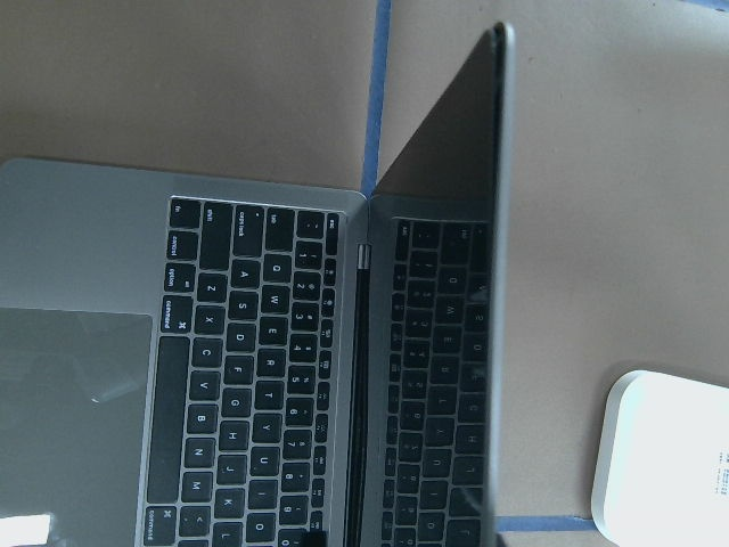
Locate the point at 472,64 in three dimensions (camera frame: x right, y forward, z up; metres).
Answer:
(0.032, 0.158, 0.063)

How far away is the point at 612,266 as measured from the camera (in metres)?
0.38

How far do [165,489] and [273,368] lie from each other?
0.09m

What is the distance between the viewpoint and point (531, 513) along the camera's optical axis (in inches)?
13.95

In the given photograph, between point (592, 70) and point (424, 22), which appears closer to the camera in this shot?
point (424, 22)

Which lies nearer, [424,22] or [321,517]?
[321,517]

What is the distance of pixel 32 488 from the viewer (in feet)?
0.95

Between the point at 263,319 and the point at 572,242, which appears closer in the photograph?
the point at 263,319

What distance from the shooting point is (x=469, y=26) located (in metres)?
0.37

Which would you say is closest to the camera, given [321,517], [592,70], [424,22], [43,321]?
[43,321]

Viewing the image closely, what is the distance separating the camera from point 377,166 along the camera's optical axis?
0.35 meters

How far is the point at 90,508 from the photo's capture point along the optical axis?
0.29m

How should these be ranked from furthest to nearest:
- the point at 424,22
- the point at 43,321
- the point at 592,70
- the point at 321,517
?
the point at 592,70 → the point at 424,22 → the point at 321,517 → the point at 43,321

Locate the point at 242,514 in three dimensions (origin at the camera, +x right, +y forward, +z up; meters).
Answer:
(-0.072, 0.311, -0.140)

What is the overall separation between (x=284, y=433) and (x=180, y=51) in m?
0.24

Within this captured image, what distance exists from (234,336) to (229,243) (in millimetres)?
57

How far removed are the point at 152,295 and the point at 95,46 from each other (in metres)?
0.16

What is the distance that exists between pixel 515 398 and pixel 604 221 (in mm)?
143

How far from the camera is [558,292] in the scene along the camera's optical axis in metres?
0.37

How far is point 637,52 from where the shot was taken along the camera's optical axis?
1.313 ft

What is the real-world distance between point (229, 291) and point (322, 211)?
0.08 meters

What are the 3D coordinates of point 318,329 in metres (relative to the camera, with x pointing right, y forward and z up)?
(-0.029, 0.329, -0.033)

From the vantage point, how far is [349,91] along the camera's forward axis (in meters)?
0.35
